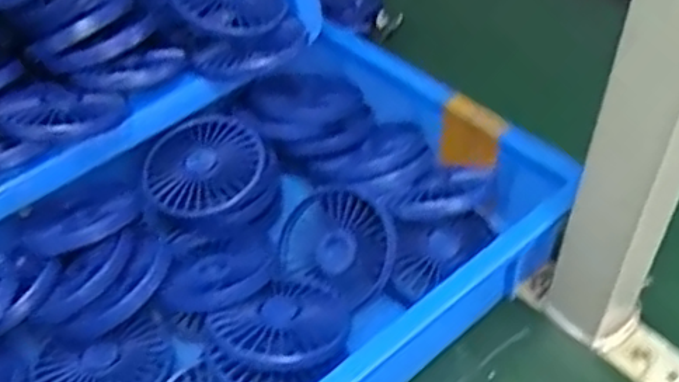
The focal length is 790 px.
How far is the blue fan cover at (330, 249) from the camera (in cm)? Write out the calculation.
Edge pixels: (288, 215), (391, 271)
True size ≈ 7.9 cm
Size in pixels = sqrt((391 - 288)^2 + (271 - 215)^2) = 117 px
Distance from the camera = focal length * true size / size in pixels = 790 * 7.9 / 117 = 53.3 cm
